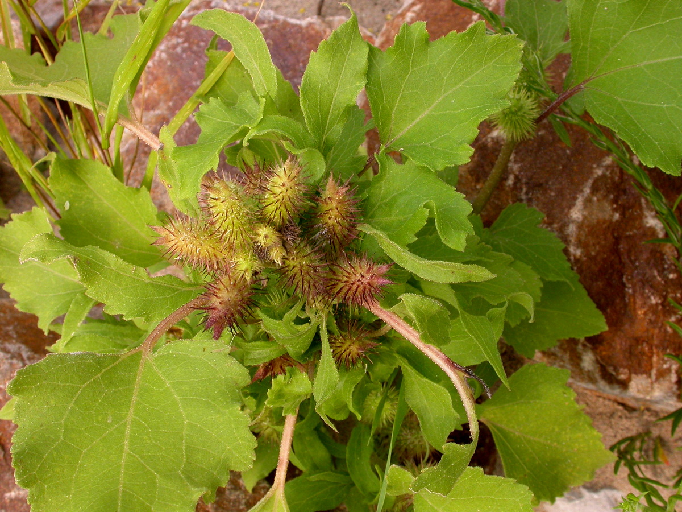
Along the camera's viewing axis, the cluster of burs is 26.4 cm out.
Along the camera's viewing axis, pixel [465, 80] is 28.1 cm out.
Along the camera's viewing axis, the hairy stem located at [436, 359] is 26.5 cm out.
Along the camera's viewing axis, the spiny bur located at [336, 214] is 26.7 cm out.
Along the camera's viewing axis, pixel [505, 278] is 30.3 cm out.
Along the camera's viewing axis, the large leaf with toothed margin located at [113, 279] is 27.5 cm out.
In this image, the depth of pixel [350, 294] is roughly 26.5 cm.
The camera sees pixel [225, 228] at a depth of 26.2 cm.
